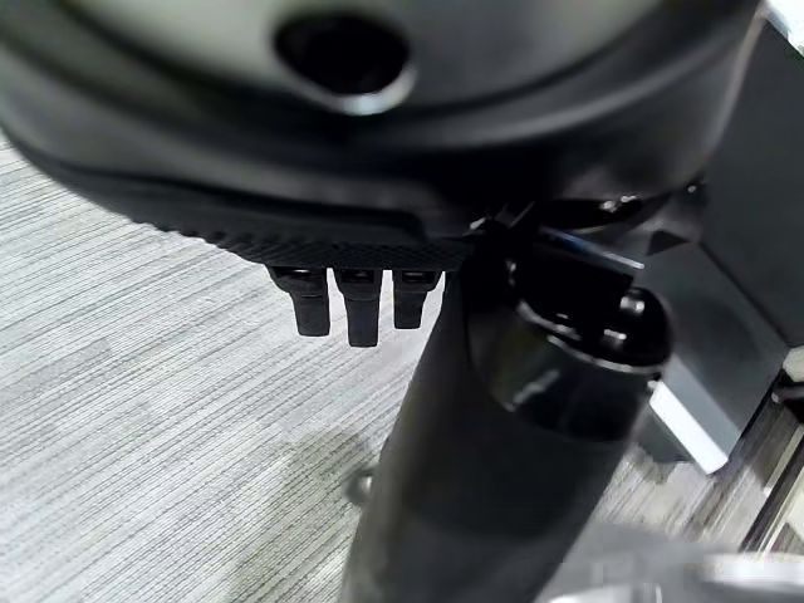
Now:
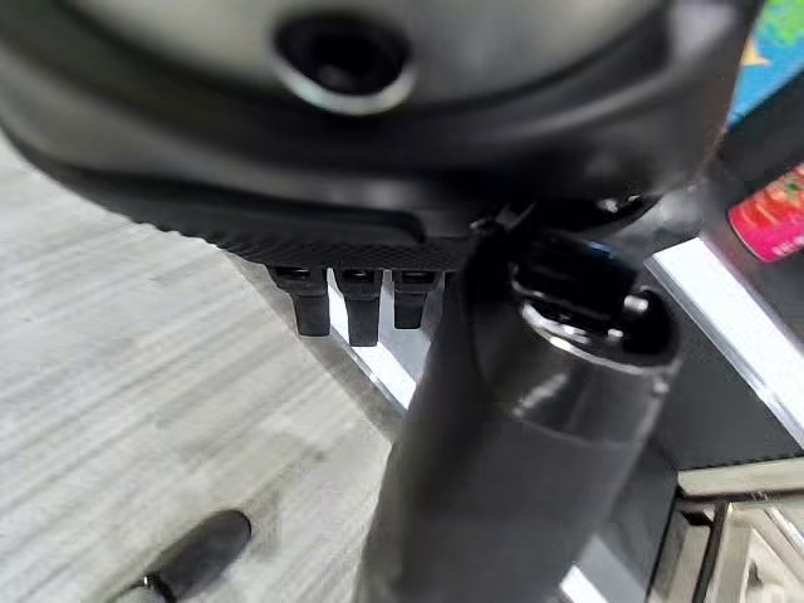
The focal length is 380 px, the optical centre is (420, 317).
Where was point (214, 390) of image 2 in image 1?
hidden
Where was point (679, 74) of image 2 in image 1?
on the gripper
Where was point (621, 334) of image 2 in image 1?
on the gripper
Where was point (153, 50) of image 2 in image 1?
on the gripper
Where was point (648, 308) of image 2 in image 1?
on the gripper
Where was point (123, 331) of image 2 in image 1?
hidden
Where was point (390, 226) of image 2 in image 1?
on the gripper
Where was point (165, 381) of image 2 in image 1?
hidden
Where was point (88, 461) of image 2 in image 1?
[258, 293]
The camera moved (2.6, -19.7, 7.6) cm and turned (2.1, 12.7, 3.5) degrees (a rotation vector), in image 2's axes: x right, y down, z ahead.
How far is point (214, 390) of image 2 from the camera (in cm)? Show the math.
In image 1: hidden, so can't triangulate
Depth by eye ≈ 61.7 cm
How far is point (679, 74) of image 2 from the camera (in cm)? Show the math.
In image 1: it moves with the camera, so can't triangulate
Depth by eye ≈ 4.6 cm
